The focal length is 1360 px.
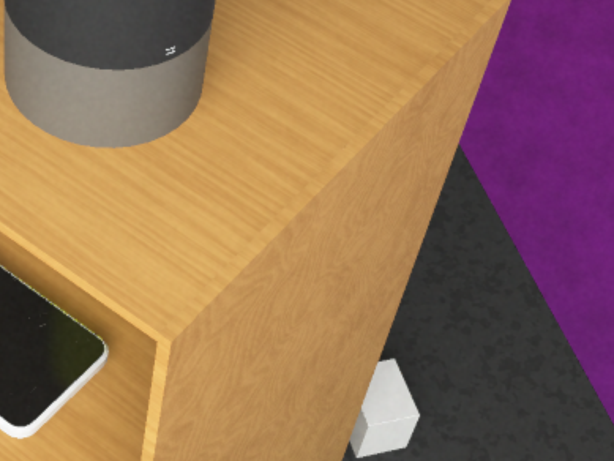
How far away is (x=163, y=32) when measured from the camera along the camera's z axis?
45.7cm

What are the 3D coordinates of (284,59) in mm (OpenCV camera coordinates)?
(-9, -68, 538)

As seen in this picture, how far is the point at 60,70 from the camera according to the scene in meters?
0.466

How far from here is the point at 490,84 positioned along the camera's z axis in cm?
218.8

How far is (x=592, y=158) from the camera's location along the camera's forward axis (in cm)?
211.9

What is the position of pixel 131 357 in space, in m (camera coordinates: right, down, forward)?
(-0.088, 0.064, 0.683)

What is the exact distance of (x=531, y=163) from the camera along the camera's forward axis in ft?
6.859

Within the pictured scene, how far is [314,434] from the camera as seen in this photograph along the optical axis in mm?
758

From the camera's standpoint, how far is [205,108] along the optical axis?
0.514m

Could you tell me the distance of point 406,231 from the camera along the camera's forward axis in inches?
26.23

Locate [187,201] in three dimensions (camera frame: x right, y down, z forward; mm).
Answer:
(-43, -10, 484)

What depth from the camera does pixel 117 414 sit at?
0.661 m
